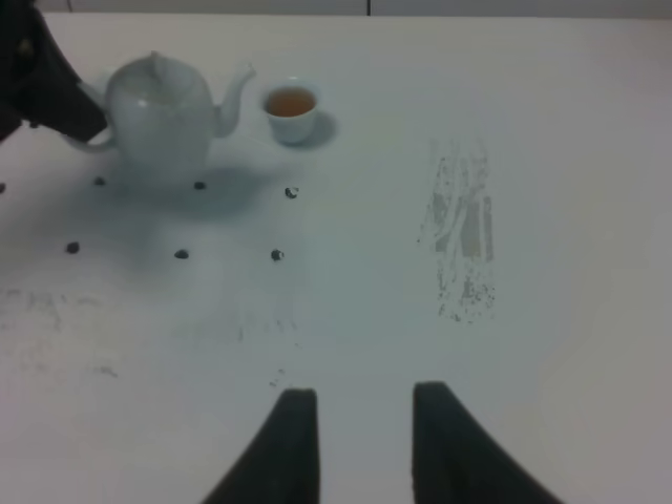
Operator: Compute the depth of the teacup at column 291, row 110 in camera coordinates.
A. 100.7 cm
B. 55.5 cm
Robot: B. 55.5 cm
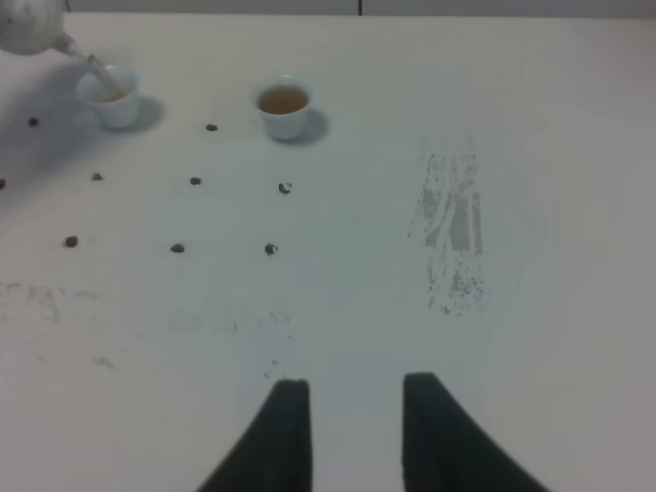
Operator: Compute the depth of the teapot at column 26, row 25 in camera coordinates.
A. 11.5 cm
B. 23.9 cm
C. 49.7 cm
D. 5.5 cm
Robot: C. 49.7 cm
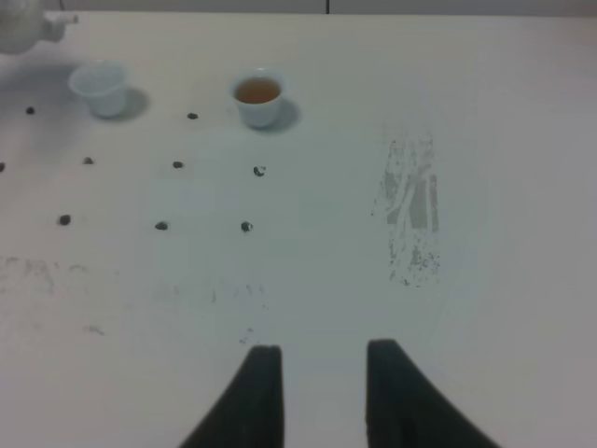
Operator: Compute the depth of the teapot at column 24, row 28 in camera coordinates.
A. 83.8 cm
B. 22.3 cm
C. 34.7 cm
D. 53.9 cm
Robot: D. 53.9 cm
